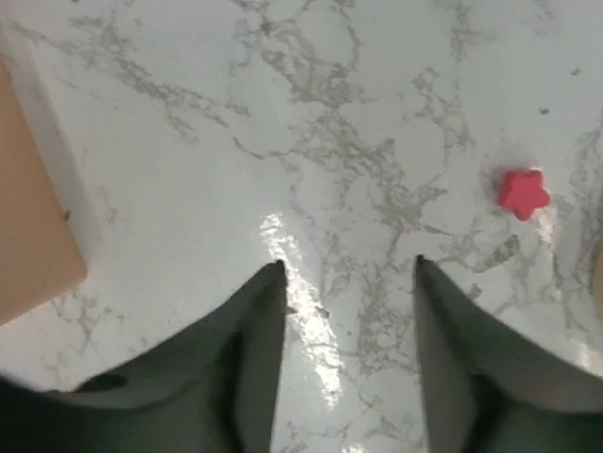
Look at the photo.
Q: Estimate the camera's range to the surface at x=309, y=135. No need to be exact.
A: 269 millimeters.
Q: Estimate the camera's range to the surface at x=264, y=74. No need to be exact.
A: 267 millimeters.
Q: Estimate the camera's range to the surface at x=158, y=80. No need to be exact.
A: 273 millimeters.
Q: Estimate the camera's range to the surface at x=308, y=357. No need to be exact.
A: 287 millimeters.
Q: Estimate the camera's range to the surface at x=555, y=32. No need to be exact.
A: 249 millimeters.
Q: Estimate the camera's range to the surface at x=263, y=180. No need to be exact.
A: 275 millimeters.
